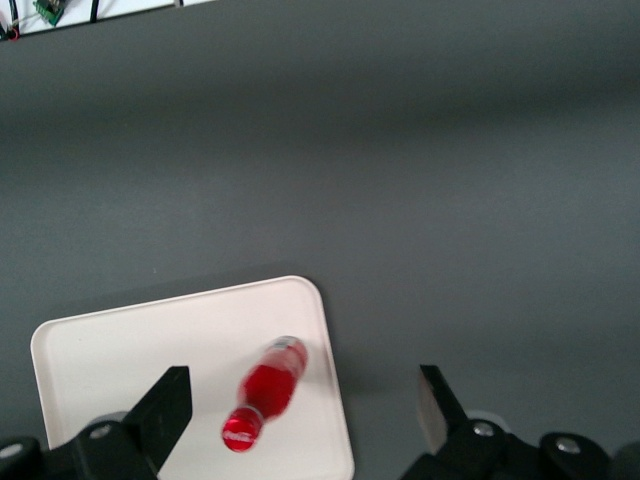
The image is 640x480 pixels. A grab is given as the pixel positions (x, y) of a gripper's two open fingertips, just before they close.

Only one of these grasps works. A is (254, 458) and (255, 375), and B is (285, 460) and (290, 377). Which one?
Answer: A

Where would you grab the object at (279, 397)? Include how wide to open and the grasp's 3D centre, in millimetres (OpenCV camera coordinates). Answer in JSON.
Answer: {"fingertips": [[229, 386], [275, 439]], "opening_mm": 52, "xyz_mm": [-53, 128, 285]}

